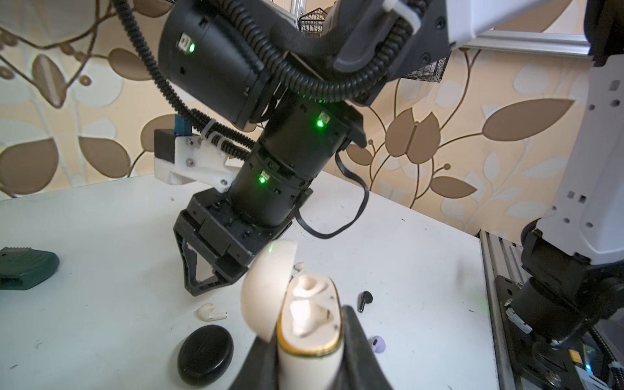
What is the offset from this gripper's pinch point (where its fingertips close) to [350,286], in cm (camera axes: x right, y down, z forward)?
(6.0, 8.2, 24.2)

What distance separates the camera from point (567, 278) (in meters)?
0.26

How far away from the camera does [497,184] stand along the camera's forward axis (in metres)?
0.56

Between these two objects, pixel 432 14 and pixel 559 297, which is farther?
pixel 559 297

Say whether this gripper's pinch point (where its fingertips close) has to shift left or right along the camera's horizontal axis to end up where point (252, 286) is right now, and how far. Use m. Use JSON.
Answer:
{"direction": "left", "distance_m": 0.019}

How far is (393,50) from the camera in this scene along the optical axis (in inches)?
4.48

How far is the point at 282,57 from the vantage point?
0.12 metres

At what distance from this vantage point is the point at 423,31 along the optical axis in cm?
12.4

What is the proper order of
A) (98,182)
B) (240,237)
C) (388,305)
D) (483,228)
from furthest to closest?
(483,228) → (98,182) → (388,305) → (240,237)

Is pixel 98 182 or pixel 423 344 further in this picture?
pixel 98 182

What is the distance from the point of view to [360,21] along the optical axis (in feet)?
0.37

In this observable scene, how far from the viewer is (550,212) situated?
0.26 meters

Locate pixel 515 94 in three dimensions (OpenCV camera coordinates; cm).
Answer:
(47.2, -21.7, 50.3)

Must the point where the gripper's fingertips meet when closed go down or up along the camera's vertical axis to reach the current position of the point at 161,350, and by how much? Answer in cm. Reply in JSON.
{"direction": "down", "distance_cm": 9.5}

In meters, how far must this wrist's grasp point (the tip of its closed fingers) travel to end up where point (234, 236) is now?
0.09

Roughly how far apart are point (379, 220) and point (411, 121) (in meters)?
0.31

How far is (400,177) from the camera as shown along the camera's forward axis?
692 mm

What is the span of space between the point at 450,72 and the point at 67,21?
0.79 meters

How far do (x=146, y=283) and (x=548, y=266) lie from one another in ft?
1.66

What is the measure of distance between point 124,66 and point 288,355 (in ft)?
1.98

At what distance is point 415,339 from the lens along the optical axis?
280mm

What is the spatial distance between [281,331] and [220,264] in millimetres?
120

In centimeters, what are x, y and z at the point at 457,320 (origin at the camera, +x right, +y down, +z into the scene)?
(21.4, 17.2, 31.9)

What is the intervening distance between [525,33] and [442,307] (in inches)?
21.59

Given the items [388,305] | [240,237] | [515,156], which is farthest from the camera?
[515,156]

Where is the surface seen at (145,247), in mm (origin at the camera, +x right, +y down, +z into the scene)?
(-248, 74, 325)
